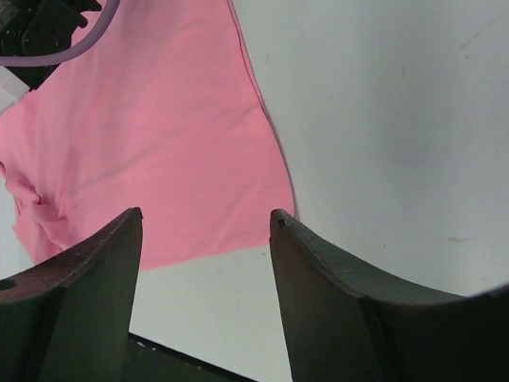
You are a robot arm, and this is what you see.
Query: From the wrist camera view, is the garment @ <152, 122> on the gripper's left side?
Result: Yes.
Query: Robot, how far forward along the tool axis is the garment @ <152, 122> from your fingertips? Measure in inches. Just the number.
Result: 9.8
